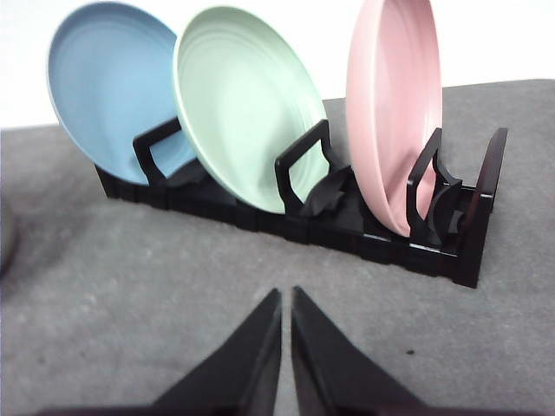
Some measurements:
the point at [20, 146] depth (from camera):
25.9in
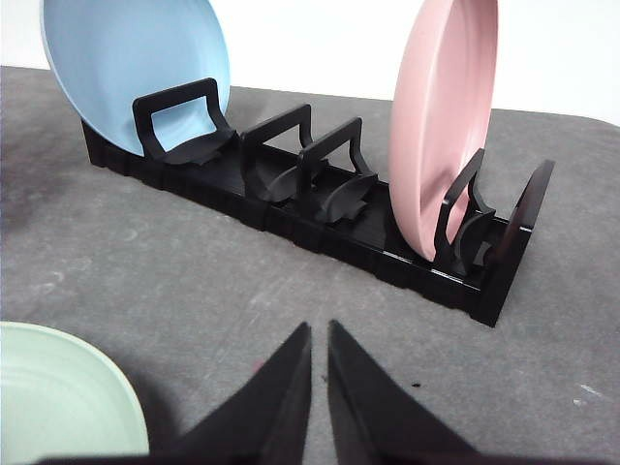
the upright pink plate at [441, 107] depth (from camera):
13.8in
